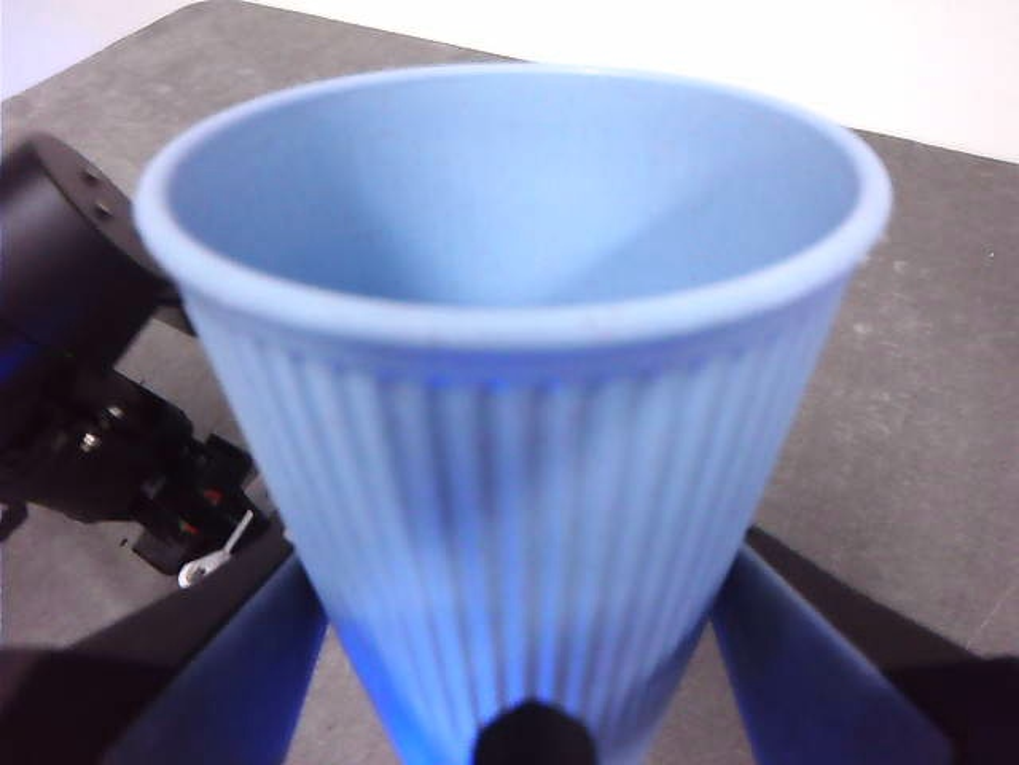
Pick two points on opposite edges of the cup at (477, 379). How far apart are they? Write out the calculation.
Actual span ≈ 6.9 cm
Endpoints: (138, 226), (755, 504)
Span in pixels = sqrt((755 - 138)^2 + (504 - 226)^2) = 677 px
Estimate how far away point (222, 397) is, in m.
0.477
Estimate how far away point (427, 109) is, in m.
0.109
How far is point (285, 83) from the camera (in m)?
0.763
